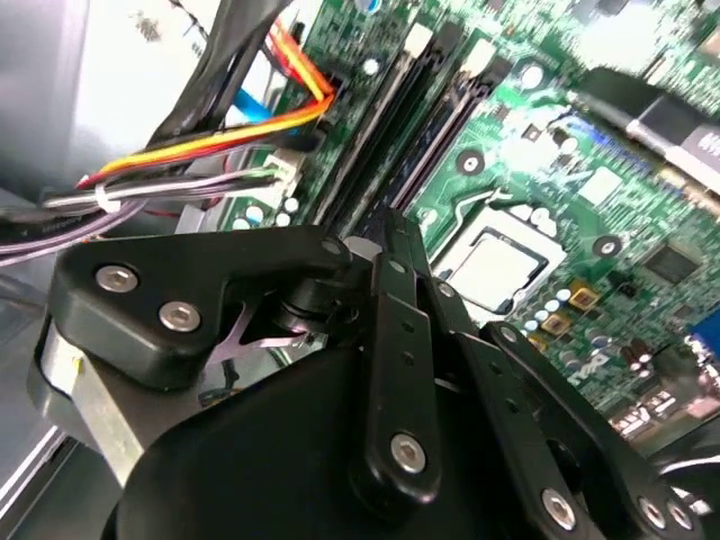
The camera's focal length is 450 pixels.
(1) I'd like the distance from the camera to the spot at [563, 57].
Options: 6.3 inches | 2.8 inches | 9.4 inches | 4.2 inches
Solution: 6.3 inches
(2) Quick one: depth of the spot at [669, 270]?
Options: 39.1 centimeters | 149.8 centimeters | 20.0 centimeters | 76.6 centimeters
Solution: 20.0 centimeters
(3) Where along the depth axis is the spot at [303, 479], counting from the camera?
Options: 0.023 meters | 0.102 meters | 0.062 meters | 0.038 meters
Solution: 0.062 meters
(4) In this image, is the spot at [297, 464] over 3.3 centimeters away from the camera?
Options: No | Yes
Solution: Yes
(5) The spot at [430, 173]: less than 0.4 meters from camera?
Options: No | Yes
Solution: Yes
